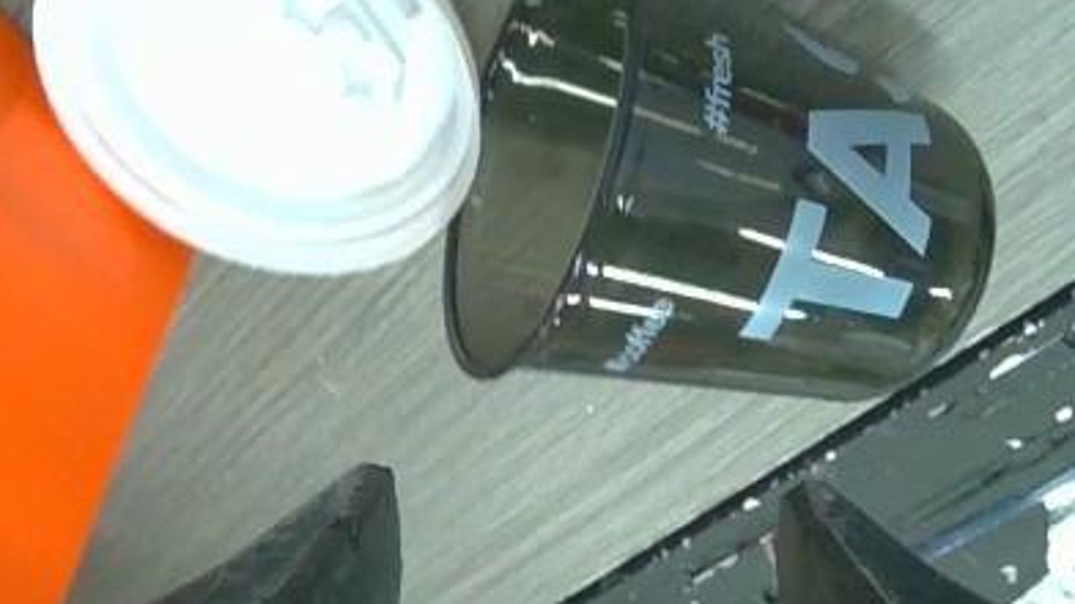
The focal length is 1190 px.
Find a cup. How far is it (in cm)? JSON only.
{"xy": [725, 223], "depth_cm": 20.1}
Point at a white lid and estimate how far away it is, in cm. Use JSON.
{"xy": [250, 34], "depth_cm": 25.3}
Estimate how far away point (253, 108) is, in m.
0.266
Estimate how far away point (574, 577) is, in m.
0.395
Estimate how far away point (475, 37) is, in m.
0.257
